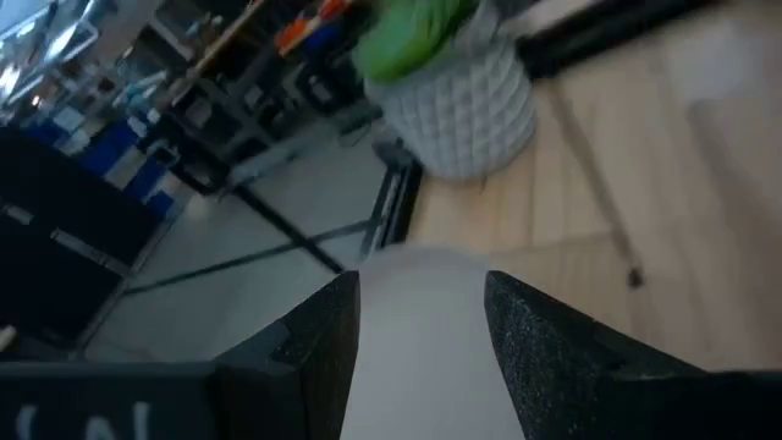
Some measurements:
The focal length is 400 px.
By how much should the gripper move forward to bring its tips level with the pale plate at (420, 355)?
4.0 inches
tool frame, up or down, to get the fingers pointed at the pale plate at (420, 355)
down
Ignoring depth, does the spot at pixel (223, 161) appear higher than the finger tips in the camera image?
yes
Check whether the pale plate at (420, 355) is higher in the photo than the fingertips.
no
